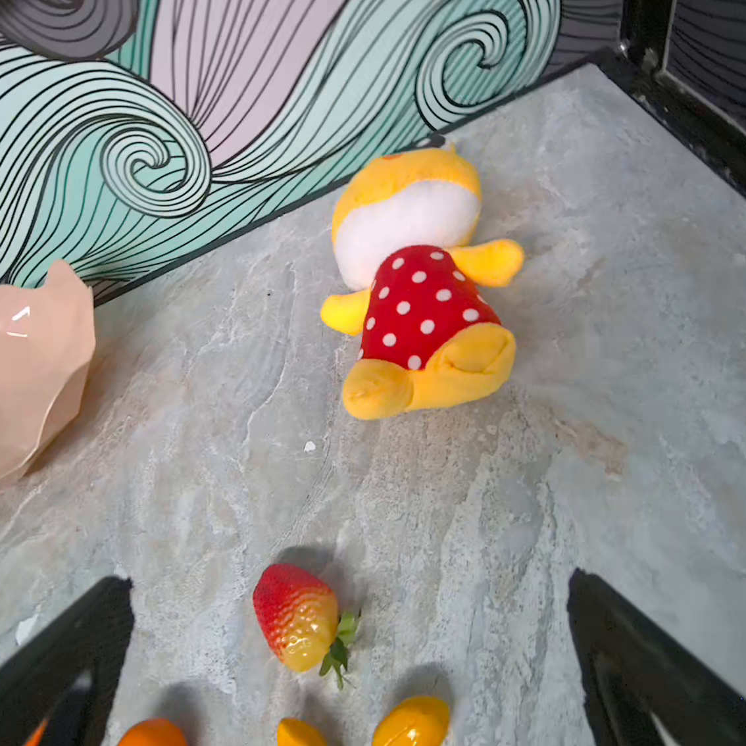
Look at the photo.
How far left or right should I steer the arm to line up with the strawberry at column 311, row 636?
Left: 15 millimeters
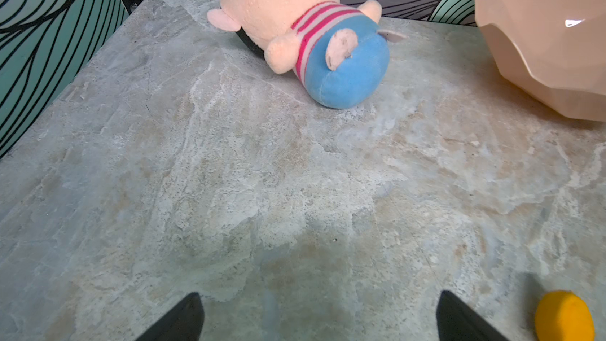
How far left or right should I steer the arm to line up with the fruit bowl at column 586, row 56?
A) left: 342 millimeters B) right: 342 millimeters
B)
